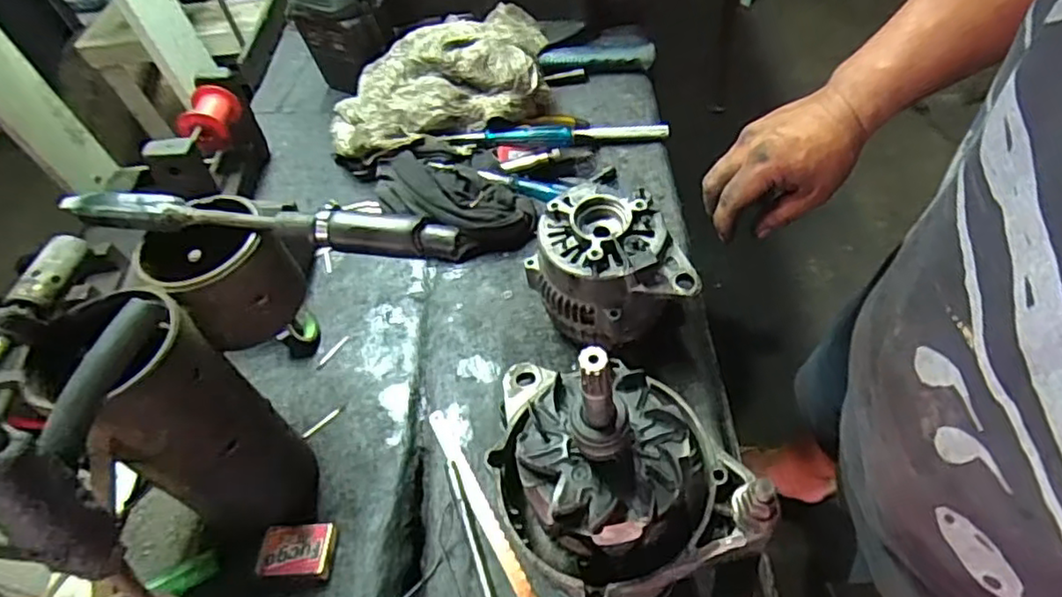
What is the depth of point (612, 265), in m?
0.556
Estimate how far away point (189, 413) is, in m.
0.433
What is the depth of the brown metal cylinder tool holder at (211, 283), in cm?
48.3
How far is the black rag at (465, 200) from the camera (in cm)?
74.8
